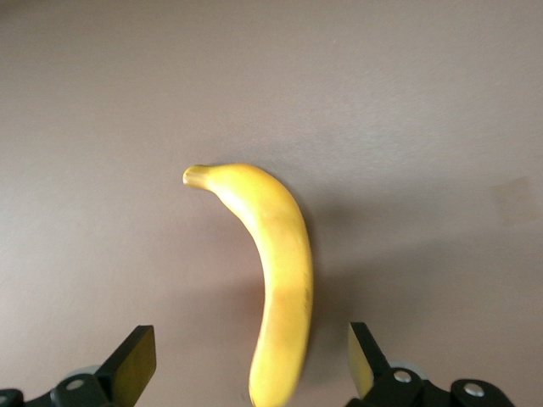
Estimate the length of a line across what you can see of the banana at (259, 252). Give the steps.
True size ≈ 15.6 cm
Edges: (232, 163), (298, 378)
Apparent size = sqrt((298 - 232)^2 + (378 - 163)^2) = 225 px
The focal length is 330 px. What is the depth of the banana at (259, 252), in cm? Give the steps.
Depth = focal length * true size / apparent size = 330 * 15.6 / 225 = 22.9 cm
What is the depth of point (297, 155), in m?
0.239
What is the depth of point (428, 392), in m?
0.101
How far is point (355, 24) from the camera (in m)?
0.223
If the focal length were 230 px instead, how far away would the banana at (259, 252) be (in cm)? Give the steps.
Depth = focal length * true size / apparent size = 230 * 15.6 / 225 = 15.9 cm
